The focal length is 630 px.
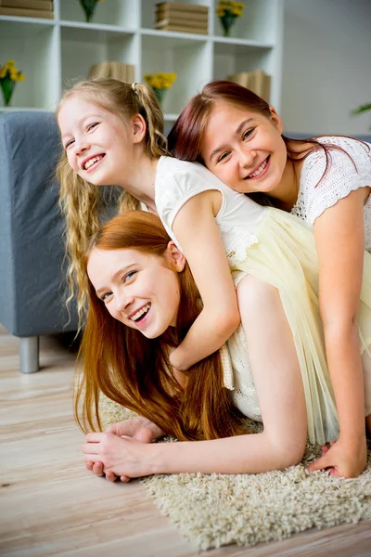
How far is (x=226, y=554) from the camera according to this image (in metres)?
0.95

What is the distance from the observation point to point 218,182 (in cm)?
134

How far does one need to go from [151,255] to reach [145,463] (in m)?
0.41

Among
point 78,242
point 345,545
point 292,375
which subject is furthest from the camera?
point 78,242

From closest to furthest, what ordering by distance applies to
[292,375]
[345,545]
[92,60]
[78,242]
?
1. [345,545]
2. [292,375]
3. [78,242]
4. [92,60]

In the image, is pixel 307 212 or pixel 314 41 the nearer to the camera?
pixel 307 212

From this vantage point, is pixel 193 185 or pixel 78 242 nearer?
pixel 193 185

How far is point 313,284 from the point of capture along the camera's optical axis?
1.32 meters

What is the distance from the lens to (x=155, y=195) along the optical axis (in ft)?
4.47

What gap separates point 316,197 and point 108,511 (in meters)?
0.72

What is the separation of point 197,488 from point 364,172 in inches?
28.2

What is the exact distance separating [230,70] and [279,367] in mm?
3273

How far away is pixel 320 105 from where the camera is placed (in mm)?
4359

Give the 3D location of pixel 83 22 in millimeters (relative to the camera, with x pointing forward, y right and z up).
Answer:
(3471, -557, 1401)

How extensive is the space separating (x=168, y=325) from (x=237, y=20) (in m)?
3.26

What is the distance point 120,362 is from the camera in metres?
1.39

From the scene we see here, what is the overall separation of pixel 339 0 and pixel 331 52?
33 centimetres

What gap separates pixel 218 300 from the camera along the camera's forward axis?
123cm

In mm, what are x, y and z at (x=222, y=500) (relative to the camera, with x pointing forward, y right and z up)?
(1081, 63, -379)

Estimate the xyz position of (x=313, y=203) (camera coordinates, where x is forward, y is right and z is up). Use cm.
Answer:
(128, 26, 15)

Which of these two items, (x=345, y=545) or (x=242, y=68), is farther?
(x=242, y=68)

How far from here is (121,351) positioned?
4.59 feet

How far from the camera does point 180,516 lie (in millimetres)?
1044
